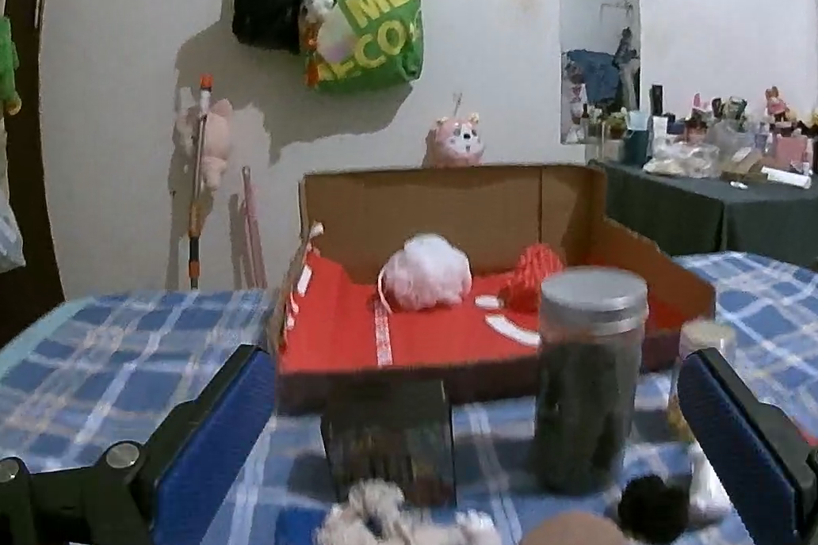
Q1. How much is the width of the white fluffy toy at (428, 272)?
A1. 3.8 inches

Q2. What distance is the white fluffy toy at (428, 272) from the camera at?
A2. 19.4 inches

